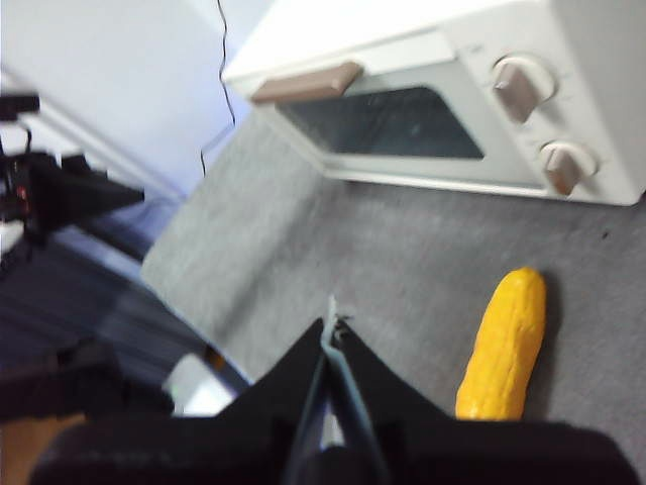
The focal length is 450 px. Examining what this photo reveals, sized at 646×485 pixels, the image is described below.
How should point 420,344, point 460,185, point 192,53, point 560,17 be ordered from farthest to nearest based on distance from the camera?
point 192,53 > point 460,185 > point 420,344 > point 560,17

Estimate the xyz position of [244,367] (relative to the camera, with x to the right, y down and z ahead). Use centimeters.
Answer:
(-10.0, 14.6, 52.8)

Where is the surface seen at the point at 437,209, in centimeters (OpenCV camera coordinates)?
(10.9, -3.2, 46.8)

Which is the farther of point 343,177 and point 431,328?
point 343,177

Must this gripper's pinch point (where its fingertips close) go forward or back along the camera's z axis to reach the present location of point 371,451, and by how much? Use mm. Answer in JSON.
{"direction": "back", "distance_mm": 58}

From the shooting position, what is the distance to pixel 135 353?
5.859 feet

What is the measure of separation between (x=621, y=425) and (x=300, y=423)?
27.6 centimetres

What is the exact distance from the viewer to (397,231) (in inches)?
19.19

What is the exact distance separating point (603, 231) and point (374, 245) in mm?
220

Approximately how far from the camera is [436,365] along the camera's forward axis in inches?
14.74

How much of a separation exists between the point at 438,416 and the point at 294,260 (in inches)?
19.94

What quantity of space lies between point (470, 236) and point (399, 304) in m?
0.092

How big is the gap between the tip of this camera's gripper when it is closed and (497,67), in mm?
201

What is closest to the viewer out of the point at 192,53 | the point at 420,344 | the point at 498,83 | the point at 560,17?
the point at 560,17

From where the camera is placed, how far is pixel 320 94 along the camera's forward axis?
34.6cm

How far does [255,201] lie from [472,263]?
0.419m

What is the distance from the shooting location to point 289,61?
0.378 meters

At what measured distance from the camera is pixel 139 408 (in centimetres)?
52.9

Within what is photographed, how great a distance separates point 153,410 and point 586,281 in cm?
48.1

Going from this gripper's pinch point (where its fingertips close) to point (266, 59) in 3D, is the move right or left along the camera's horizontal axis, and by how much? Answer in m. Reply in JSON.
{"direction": "left", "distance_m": 0.058}

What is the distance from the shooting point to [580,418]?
29.0 cm

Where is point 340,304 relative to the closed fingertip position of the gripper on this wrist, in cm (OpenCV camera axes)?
(1.0, 4.2, 34.8)

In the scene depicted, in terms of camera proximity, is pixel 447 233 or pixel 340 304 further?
pixel 340 304

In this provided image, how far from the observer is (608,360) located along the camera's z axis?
0.298m

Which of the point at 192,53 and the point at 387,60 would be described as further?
the point at 192,53

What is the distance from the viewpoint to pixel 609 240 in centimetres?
34.0

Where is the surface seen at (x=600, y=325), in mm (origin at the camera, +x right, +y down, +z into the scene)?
(183, 58, 312)
